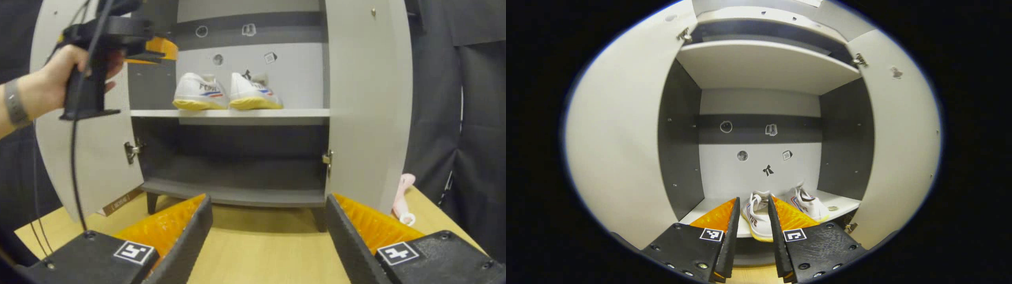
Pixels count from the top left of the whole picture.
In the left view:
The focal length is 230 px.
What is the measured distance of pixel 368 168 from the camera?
0.628 ft

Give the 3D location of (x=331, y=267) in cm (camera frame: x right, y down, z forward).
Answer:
(14.9, 29.3, 35.4)

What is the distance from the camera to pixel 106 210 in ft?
1.636

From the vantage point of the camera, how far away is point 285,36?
1.926 feet

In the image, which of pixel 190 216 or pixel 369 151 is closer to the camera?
pixel 190 216

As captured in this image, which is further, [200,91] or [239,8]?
[239,8]

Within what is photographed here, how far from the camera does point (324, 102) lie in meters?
0.607

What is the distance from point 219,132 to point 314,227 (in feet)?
1.426

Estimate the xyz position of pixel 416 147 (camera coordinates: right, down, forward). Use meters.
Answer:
(0.724, 0.059, 0.790)

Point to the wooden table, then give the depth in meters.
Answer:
(265, 281), 0.340 meters

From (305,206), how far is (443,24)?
3.552 feet

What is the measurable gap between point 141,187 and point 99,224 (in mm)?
202

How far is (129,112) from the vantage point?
0.460m

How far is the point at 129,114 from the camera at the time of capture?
1.509 ft

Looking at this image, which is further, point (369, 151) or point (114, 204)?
point (114, 204)

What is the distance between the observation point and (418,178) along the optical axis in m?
0.814

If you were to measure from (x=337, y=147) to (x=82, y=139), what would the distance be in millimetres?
452

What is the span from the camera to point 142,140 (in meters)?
0.519
